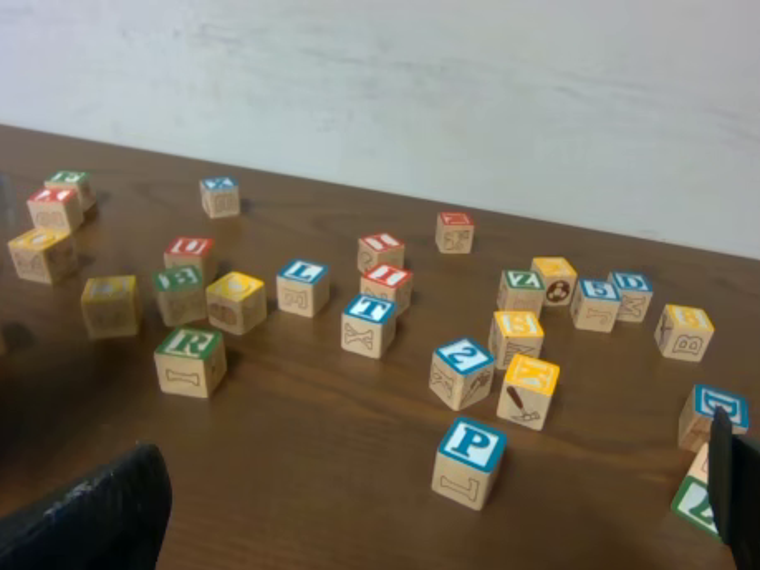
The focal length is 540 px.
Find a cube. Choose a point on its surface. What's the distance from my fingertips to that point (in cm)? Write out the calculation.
Where the fingertips would meet: pixel (434, 493), depth ≈ 9.5 cm
Cube: pixel (471, 448), depth ≈ 27.6 cm
Ahead = object depth - fingertip depth = 27.6 - 9.5 = 18.1 cm
Right of the fingertips ≈ 1.8 cm
Down from the fingertips ≈ 4.3 cm
Straight-line distance = sqrt(ahead^2 + right^2 + down^2) = sqrt(18.1^2 + 1.8^2 + 4.3^2) = 18.7 cm
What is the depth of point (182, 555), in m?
0.244
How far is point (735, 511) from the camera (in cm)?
8.9
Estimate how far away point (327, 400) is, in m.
0.337
